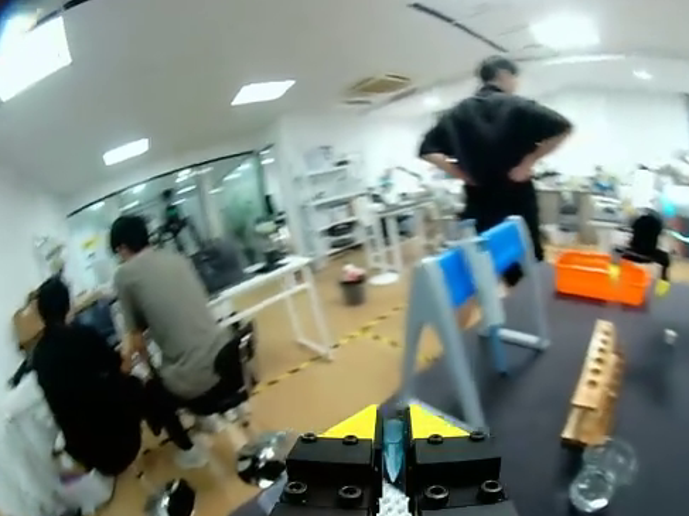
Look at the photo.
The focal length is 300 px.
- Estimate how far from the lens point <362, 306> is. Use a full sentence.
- The image puts point <362, 306> at a depth of 2.84 m.
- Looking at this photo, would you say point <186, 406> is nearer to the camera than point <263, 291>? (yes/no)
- yes
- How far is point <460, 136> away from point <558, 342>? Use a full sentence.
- From point <460, 136> to point <558, 342> it is 0.94 m.
